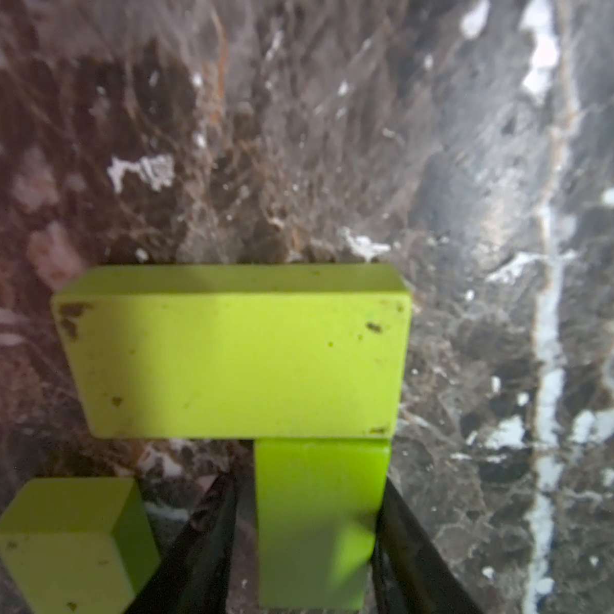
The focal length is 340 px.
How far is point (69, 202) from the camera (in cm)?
6.5
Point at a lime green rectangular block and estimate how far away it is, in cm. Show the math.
Pixel: (320, 480)
Endpoints: (257, 524), (374, 524)
Size in the image = 374 - 257 = 117 px
Real size ≈ 2.7 cm
Depth = focal length × real size / size in the image = 340 × 2.7 / 117 = 7.8 cm
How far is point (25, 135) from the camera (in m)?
0.061
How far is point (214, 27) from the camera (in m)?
0.055
